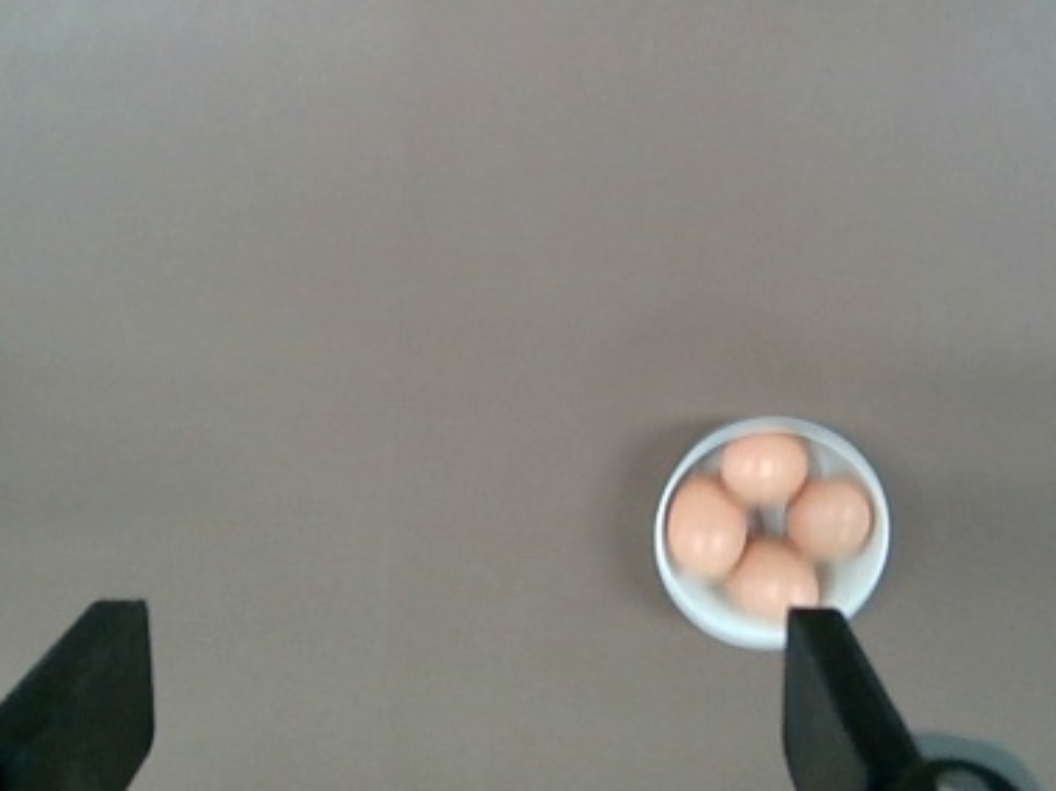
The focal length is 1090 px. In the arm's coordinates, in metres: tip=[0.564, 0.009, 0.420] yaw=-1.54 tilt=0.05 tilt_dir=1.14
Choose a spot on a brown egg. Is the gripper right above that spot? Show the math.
Brown egg: at (705, 524)
Going straight down, the gripper lands at: (554, 273)
Gap right in the picture ≈ 0.077 m
Gap up in the picture ≈ -0.123 m
Picture right, in the arm's axes = (cos(yaw), sin(yaw)) = (cos(-1.54), sin(-1.54)) = (0.031, -1.000)
Picture up, in the arm's axes = (-sin(yaw), cos(yaw)) = (1.000, 0.031)
Move = gap right × picture right + gap up × picture up = 0.077 × (0.031, -1.000) + (-0.123) × (1.000, 0.031) = (-0.121, -0.081) m
Goal = tip + move = (0.564, 0.009) + (-0.121, -0.081) = (0.443, -0.072) m
Length of the move = √((-0.121)² + (-0.081)²) = 0.146 m
Lined up (within 0.02 m)? 0.146 ≥ 0.02, so no
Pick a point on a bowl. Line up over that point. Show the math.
Bowl: at (850, 579)
Going straight down, the gripper lands at: (554, 273)
Gap right in the picture ≈ 0.152 m
Gap up in the picture ≈ -0.155 m
Picture right, in the arm's axes = (cos(yaw), sin(yaw)) = (cos(-1.54), sin(-1.54)) = (0.031, -1.000)
Picture up, in the arm's axes = (-sin(yaw), cos(yaw)) = (1.000, 0.031)
Move = gap right × picture right + gap up × picture up = 0.152 × (0.031, -1.000) + (-0.155) × (1.000, 0.031) = (-0.150, -0.157) m
Goal = tip + move = (0.564, 0.009) + (-0.150, -0.157) = (0.414, -0.148) m
Length of the move = √((-0.150)² + (-0.157)²) = 0.217 m
Lined up already (within 0.02 m)? 0.217 ≥ 0.02, so no
